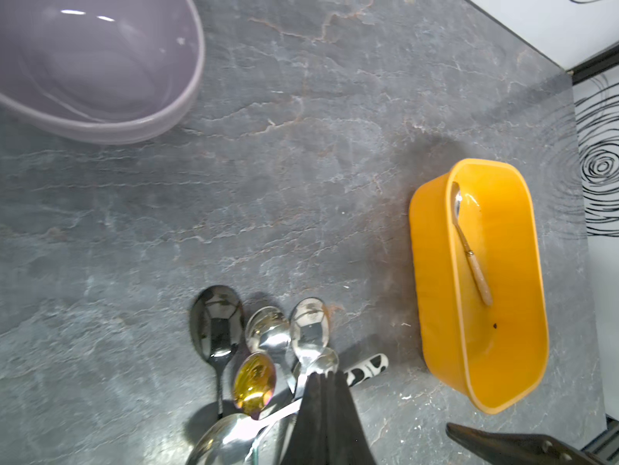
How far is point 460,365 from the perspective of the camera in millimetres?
238

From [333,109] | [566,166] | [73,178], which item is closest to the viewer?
[73,178]

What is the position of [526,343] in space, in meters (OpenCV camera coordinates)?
(0.276, 0.132, 0.311)

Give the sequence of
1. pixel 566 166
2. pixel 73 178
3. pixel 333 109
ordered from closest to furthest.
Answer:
1. pixel 73 178
2. pixel 333 109
3. pixel 566 166

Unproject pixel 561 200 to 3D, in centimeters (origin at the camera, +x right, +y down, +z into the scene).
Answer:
(50.3, -6.0, 48.7)

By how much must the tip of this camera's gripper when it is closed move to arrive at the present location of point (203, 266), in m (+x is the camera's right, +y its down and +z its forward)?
(-0.090, -0.026, 0.118)

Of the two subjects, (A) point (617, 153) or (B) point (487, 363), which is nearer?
(B) point (487, 363)

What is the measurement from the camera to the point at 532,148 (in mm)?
454

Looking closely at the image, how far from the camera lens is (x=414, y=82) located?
1.103 ft

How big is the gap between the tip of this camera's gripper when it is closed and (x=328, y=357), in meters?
0.166

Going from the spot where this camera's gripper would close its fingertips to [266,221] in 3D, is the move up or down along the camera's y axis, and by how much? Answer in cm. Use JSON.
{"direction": "up", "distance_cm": 6.1}

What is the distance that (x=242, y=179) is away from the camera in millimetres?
232

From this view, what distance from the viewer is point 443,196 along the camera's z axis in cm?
25.0

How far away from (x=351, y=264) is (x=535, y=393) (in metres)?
0.398

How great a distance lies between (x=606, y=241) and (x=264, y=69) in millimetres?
782

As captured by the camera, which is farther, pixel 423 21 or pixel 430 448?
pixel 423 21

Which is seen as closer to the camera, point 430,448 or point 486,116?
point 430,448

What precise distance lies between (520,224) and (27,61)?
47.1 cm

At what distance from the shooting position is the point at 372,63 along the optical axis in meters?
0.308

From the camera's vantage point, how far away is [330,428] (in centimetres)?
6.5

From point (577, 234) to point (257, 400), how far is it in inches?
26.67

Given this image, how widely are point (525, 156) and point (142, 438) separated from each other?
622 millimetres

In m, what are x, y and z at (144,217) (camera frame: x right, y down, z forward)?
(-0.121, -0.010, 0.200)

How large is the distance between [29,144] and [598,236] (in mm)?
920

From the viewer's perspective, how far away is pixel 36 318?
17.2 centimetres

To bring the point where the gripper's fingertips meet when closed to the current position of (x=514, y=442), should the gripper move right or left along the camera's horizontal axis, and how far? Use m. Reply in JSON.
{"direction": "right", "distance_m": 0.133}

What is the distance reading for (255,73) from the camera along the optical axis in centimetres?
24.6
